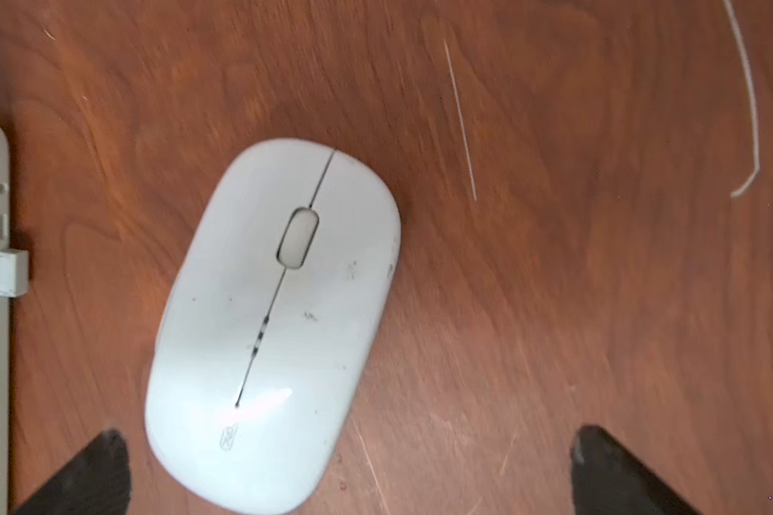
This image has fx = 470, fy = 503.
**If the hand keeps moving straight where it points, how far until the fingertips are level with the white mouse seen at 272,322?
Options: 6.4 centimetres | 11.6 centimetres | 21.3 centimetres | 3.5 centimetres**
3.5 centimetres

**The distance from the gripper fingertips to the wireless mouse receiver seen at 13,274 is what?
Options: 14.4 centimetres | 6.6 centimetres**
14.4 centimetres

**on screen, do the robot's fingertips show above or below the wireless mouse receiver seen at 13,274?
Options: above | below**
below

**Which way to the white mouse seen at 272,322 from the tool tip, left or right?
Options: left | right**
left

